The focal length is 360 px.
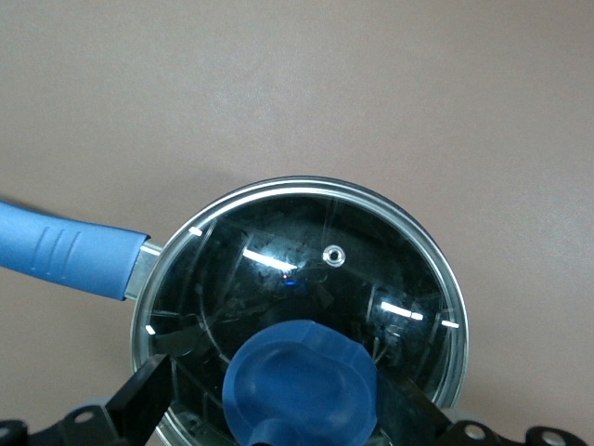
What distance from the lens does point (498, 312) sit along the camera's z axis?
277 mm

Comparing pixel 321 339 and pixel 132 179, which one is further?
pixel 132 179

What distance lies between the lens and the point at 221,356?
177mm

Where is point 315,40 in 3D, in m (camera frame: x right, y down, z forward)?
(0.011, -0.135, 0.259)

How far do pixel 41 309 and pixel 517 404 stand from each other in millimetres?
378

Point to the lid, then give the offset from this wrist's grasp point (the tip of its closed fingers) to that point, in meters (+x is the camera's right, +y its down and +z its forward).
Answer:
(306, 255), offset (0.014, -0.048, 0.012)

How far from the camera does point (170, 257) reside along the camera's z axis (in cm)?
17.6

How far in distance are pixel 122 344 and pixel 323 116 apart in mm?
230

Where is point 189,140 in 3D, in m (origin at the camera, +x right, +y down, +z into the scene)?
(-0.081, -0.063, 0.264)

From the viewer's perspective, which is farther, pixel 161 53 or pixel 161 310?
pixel 161 53

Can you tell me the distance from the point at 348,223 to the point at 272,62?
151 millimetres

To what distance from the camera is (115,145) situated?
26.3 centimetres

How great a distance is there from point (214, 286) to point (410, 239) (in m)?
0.099

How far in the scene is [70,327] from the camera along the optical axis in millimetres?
272

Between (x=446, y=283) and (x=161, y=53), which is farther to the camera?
(x=161, y=53)

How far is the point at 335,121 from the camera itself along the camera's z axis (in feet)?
0.867

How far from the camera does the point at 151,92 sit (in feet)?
0.854

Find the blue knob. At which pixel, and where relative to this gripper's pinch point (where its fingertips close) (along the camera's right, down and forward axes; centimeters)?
(302, 381), offset (1.1, -0.3, -2.7)

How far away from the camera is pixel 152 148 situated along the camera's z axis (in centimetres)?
26.4
